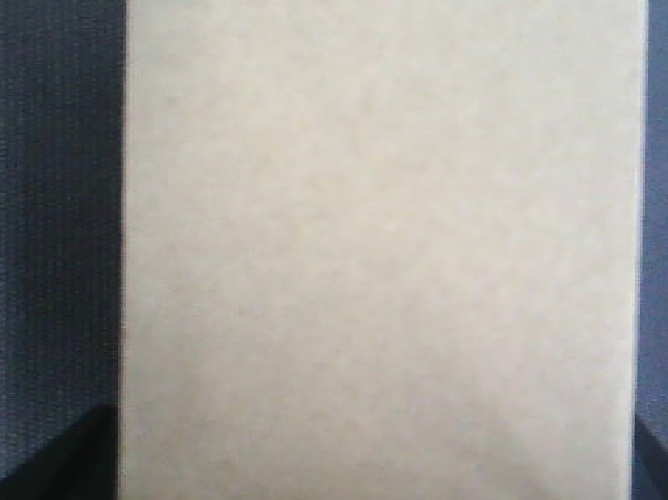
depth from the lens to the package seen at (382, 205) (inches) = 3
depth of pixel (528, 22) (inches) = 3
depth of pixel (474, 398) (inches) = 3
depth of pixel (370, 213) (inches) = 3
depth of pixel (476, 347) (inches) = 3
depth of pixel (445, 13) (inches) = 3
